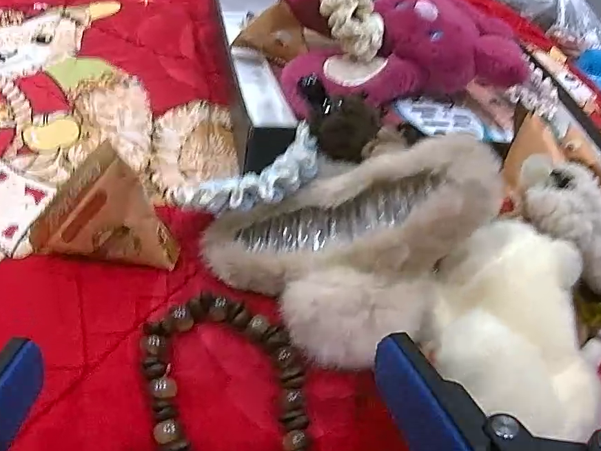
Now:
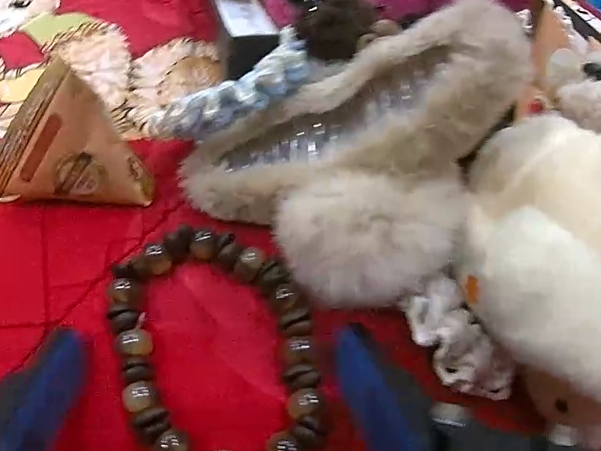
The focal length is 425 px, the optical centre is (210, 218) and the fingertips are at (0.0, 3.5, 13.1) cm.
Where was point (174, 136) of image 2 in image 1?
[197, 211]
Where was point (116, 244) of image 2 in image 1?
[144, 301]
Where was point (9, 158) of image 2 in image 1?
[53, 220]
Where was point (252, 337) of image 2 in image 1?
[257, 386]
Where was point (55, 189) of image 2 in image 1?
[92, 251]
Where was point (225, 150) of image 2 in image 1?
[241, 228]
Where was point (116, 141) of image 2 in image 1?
[149, 215]
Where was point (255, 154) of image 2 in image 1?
[266, 234]
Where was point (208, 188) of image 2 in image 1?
[226, 261]
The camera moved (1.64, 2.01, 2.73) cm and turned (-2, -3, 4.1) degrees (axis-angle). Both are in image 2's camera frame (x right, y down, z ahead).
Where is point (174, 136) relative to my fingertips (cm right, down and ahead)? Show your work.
Match in image 1: (197, 211)
Lens distortion: small
Without the rotation = (197, 211) rotated by (2, 3, -4.1) degrees = (218, 196)
Shift in y = 196 - 136 = 60 px
Pixels from centre = 196 - 218 = -22 px
Depth = (focal length * move down - pixels from centre * move ahead) / shift = (425 * 2.01 - (-22) * 2.73) / 60 = (854.25 - (-60.06)) / 60 = 914.31 / 60 = 15.2 cm
Right of the camera = (x - centre x) * depth / focal length = (174 - 210) * 15.2 / 425 = -1.3 cm
Down from the camera = (y - centre y) * depth / focal length = (136 - 218) * 15.2 / 425 = -2.9 cm
Offset = (right, down, depth) - fingertips = (-1.3, -2.9, 15.2) - (0.0, 3.5, 13.1) = (-1.3, -6.4, 2.1) cm
Between the fingers? no
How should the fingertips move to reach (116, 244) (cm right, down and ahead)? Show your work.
Match in image 1: (144, 301)
Lens distortion: small
Without the rotation = (144, 301) rotated by (2, 3, -4.1) degrees = (172, 289)
Shift in x = 172 - 116 = 56 px
Pixels from centre = 172 - 210 = -38 px
Depth = (focal length * move right - pixels from centre * move ahead) / shift = (425 * 1.64 - (-38) * 2.73) / 56 = (697 - (-103.74)) / 56 = 800.74 / 56 = 14.3 cm
Right of the camera = (x - centre x) * depth / focal length = (116 - 210) * 14.3 / 425 = -3.2 cm
Down from the camera = (y - centre y) * depth / focal length = (244 - 218) * 14.3 / 425 = 0.9 cm
Offset = (right, down, depth) - fingertips = (-3.2, 0.9, 14.3) - (0.0, 3.5, 13.1) = (-3.2, -2.6, 1.2) cm
Between the fingers? no
